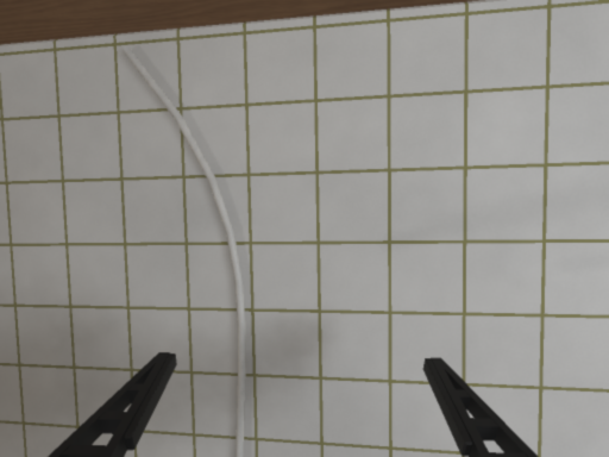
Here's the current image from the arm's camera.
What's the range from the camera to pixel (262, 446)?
18.3 centimeters
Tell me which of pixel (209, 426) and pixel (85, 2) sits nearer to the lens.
pixel (209, 426)
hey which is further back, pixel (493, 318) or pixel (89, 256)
pixel (89, 256)
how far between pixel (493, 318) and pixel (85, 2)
109.1 centimeters
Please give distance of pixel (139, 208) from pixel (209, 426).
12.6 centimeters
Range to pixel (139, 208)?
18.3 centimeters
